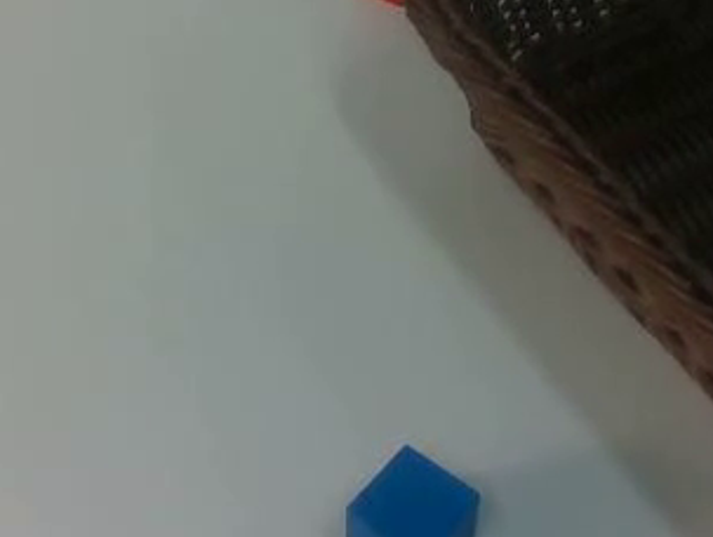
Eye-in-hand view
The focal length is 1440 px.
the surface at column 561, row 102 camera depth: 54.8cm
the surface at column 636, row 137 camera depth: 53.7cm
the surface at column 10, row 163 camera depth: 54.4cm
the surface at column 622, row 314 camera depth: 49.6cm
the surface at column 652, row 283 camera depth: 43.2cm
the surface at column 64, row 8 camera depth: 60.1cm
